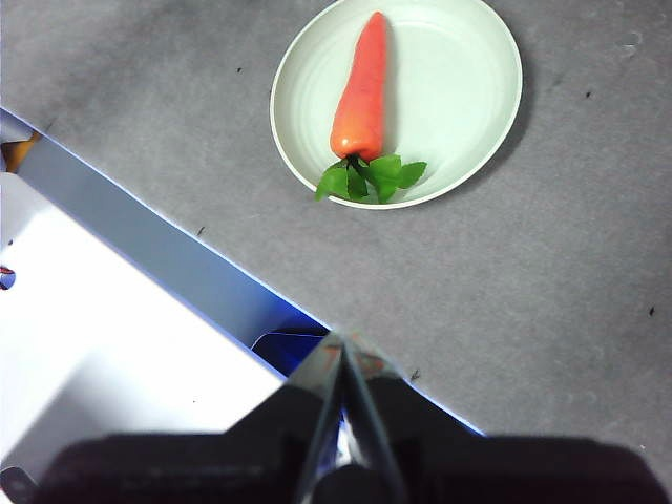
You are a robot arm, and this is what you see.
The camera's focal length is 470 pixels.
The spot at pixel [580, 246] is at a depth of 33.2 cm.
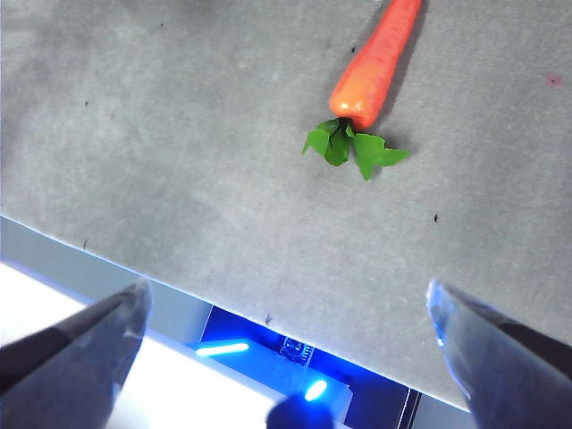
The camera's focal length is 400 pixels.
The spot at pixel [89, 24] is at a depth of 46.8 cm.
